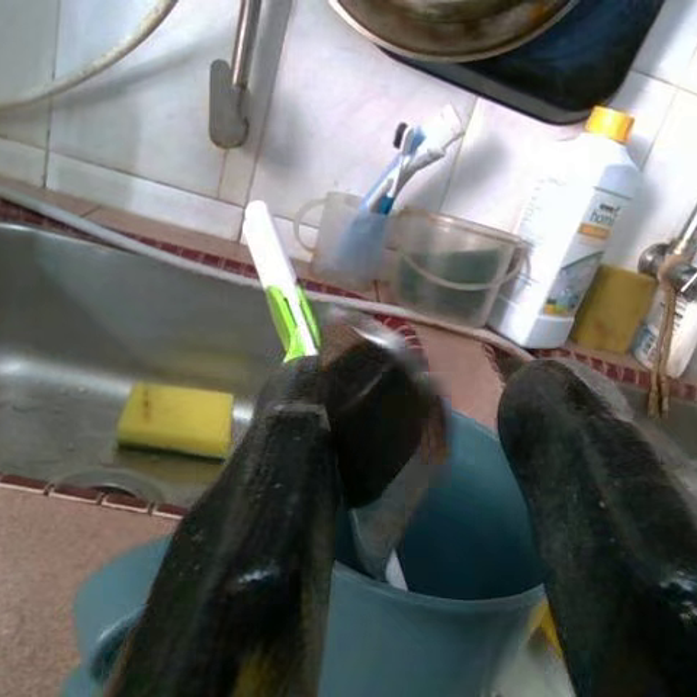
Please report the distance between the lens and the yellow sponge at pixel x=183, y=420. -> Approximately 518 millimetres.
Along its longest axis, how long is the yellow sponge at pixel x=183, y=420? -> Approximately 94 millimetres.
